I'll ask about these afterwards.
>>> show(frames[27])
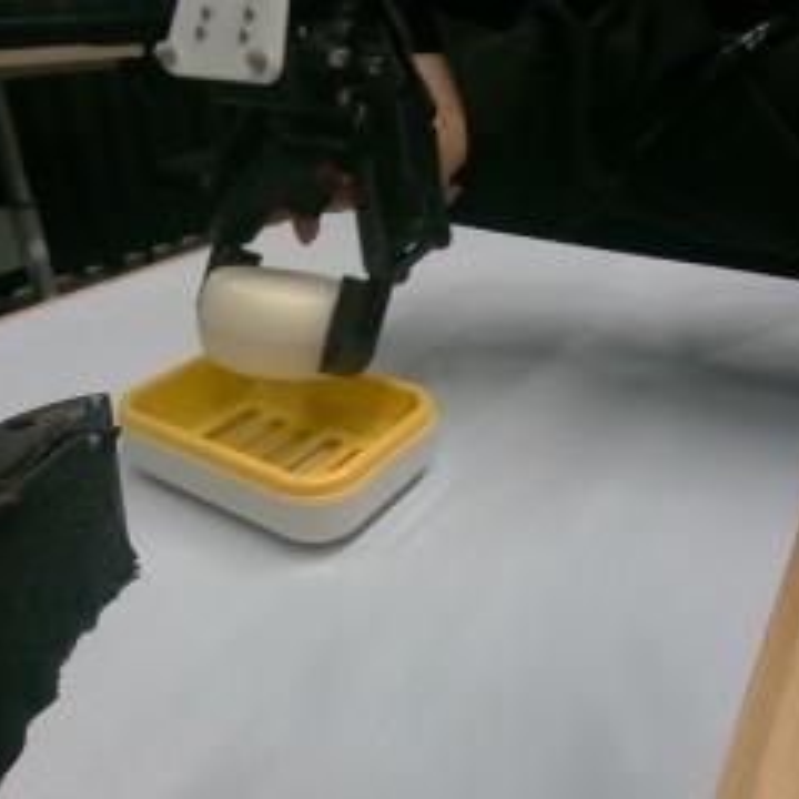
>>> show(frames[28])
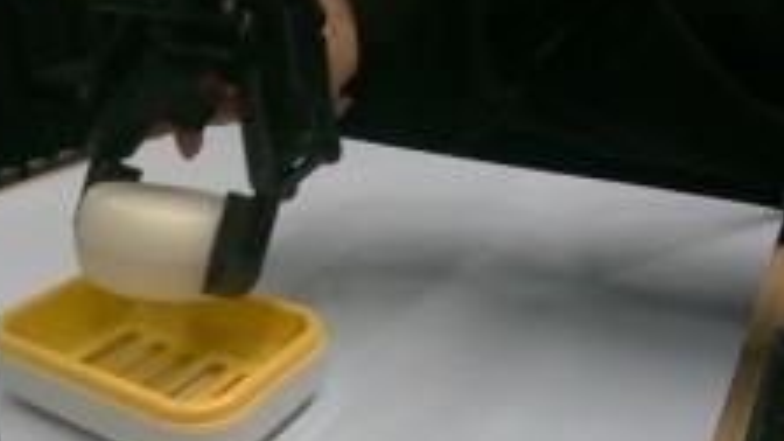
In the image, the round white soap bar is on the left.
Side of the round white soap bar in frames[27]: left.
